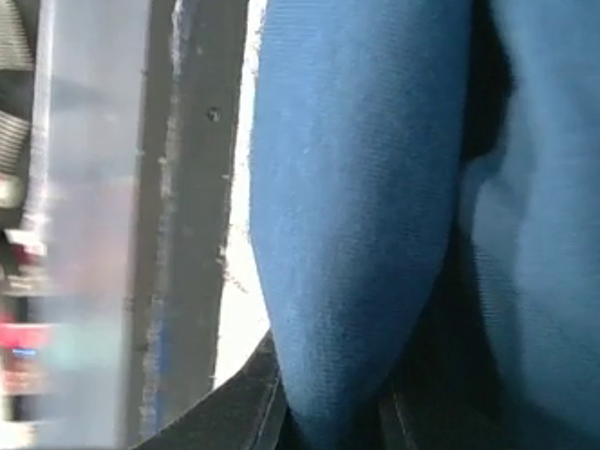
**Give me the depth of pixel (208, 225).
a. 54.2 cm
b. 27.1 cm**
b

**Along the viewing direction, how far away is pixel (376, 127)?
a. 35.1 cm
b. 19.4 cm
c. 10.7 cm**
c

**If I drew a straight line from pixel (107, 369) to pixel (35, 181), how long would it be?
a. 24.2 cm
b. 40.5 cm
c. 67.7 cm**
b

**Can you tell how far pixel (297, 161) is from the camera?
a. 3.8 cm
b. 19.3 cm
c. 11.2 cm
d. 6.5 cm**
c

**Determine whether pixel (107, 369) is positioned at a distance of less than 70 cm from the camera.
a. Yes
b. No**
a

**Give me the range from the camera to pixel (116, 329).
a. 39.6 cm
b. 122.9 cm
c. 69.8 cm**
a

